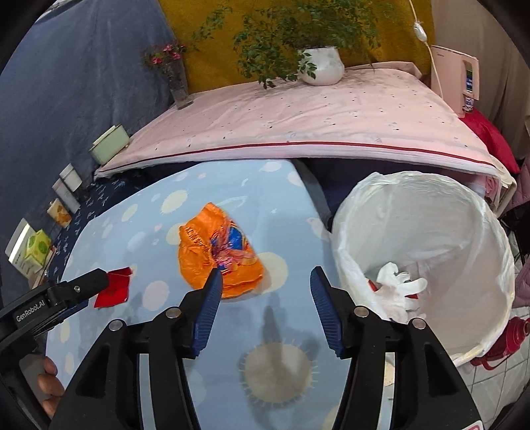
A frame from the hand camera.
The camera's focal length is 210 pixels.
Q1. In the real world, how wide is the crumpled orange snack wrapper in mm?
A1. 90

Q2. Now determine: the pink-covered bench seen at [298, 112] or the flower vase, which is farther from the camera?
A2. flower vase

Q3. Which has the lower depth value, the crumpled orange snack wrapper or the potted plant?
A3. crumpled orange snack wrapper

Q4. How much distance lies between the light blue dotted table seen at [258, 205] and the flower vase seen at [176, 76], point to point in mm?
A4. 1027

